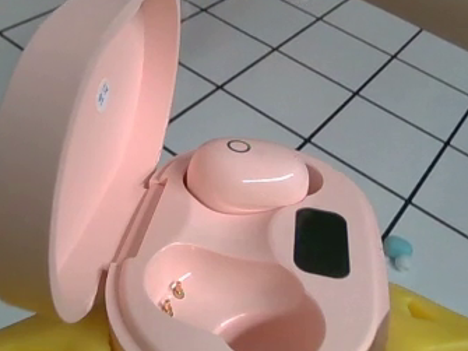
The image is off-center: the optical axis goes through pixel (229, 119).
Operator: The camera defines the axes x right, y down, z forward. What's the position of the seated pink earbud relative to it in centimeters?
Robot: 0.3, 0.9, 9.0
